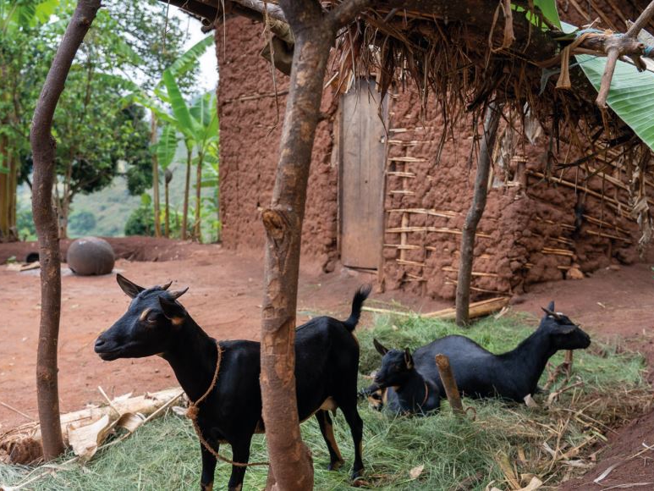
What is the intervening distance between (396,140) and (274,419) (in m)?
7.10

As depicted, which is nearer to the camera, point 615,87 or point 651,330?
point 615,87

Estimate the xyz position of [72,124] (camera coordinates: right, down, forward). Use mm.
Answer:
(-6254, -2982, 15297)

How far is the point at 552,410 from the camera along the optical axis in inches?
198

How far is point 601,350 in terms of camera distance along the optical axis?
6.28 meters

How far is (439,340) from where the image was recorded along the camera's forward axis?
6.09 metres

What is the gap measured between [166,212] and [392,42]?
15.3 meters

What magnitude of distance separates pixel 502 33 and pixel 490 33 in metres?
0.37

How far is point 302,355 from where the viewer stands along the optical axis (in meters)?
3.73

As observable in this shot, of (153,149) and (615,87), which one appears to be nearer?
(615,87)

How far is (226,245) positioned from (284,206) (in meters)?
10.6

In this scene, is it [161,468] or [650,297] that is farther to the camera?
[650,297]

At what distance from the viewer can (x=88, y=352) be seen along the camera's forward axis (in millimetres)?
6958

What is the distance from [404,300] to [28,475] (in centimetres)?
582

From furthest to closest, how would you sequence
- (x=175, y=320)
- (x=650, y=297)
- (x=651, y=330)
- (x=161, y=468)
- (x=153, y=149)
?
1. (x=153, y=149)
2. (x=650, y=297)
3. (x=651, y=330)
4. (x=161, y=468)
5. (x=175, y=320)

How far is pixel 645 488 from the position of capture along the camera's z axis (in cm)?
328

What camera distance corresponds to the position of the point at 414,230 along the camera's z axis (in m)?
8.95

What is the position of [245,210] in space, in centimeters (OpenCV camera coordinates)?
(-158, -68, 1207)

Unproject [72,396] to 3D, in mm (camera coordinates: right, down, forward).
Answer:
(-2307, 1368, 5642)

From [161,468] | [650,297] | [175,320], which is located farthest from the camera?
[650,297]

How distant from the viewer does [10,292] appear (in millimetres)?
9992

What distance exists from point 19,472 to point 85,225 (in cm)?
3243

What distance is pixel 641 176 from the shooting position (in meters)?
4.32
